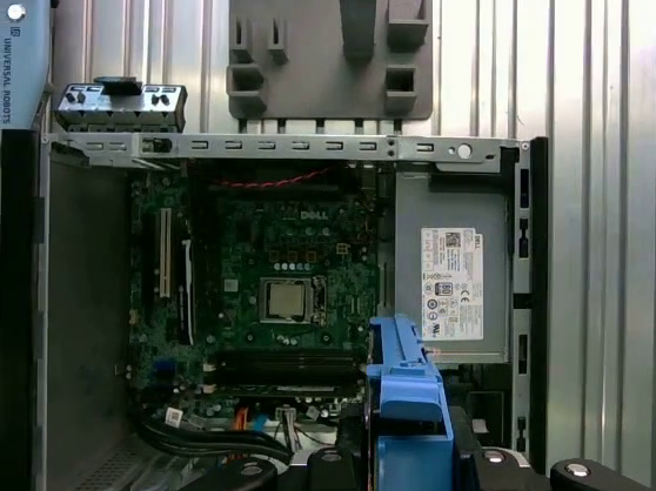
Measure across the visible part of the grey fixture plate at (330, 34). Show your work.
True size ≈ 21.1 cm
Opposite edges: (230, 35), (439, 36)
Apparent size = √((439 - 230)² + (36 - 35)²) = 209 px
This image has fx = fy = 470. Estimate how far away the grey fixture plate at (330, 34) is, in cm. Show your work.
Depth = focal length × true size / apparent size = 470 × 21.1 / 209 = 47.4 cm
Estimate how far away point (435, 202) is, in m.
0.322
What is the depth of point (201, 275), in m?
0.407
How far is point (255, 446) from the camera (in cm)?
39.4
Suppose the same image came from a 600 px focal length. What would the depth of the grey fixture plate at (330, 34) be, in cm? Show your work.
Depth = focal length × true size / apparent size = 600 × 21.1 / 209 = 60.6 cm
